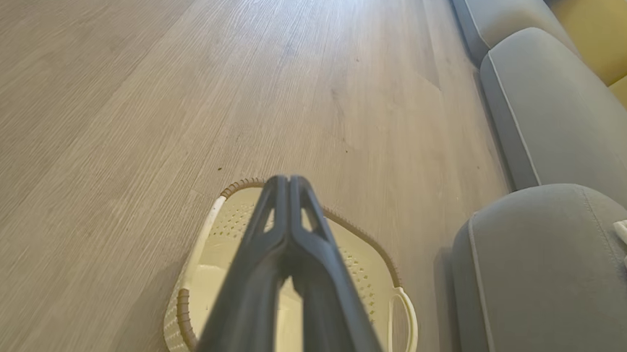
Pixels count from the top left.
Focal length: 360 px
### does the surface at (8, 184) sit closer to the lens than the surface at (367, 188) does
yes

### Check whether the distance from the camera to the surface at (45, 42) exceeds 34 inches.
no

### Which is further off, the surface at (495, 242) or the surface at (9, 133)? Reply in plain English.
The surface at (495, 242), by depth.

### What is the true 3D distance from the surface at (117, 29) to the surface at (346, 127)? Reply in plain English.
About 22.3 inches apart.

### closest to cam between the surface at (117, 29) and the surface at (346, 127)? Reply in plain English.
Closer: the surface at (117, 29)

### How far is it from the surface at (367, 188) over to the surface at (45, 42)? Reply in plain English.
Close to 27.7 inches.

